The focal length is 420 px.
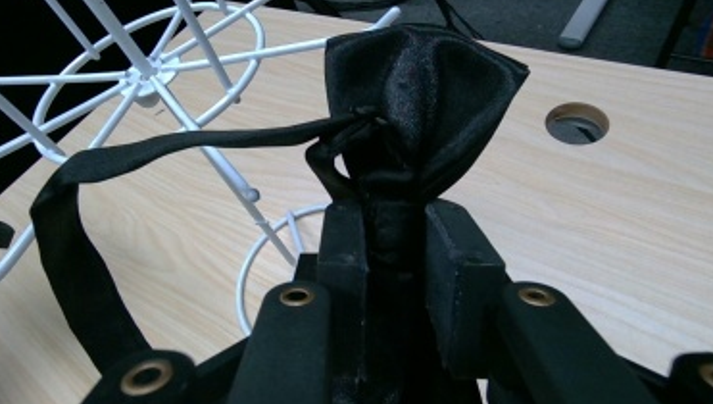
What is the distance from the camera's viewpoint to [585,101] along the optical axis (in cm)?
36.3

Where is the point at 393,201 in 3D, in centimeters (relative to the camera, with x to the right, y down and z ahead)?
(0.8, 0.0, 9.6)

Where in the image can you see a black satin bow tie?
(423, 91)

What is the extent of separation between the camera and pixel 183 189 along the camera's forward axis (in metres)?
0.42

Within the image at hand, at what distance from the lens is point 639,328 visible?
0.26 meters

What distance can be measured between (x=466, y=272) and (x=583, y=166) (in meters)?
0.30

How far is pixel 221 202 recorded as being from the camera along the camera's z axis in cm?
40.0

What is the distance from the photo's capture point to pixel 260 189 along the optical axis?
0.40 meters

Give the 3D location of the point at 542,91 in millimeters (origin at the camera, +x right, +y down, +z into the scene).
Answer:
(170, -101, 381)

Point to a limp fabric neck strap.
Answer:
(72, 235)

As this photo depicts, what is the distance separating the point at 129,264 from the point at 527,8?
157.2 cm

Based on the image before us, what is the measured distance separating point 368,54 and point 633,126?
329 millimetres

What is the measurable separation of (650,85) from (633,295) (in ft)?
0.64

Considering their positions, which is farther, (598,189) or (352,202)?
(598,189)

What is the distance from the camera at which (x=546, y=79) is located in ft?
1.27

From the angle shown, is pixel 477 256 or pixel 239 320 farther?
pixel 239 320

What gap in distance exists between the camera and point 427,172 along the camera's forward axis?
96 mm

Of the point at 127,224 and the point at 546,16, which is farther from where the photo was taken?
the point at 546,16

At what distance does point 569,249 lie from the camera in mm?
295
